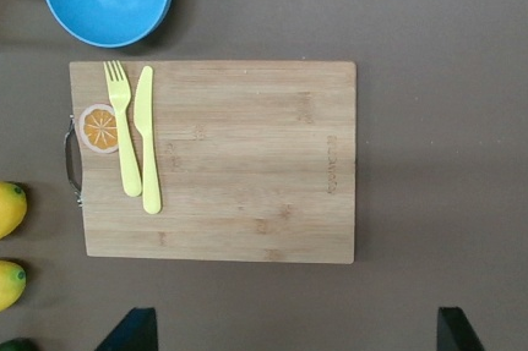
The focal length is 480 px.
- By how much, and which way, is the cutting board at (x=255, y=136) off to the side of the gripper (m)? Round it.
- 0.07 metres to the left
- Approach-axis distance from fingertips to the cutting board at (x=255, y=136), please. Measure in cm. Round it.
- about 39 centimetres
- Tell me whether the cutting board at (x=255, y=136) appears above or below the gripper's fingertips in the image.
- above
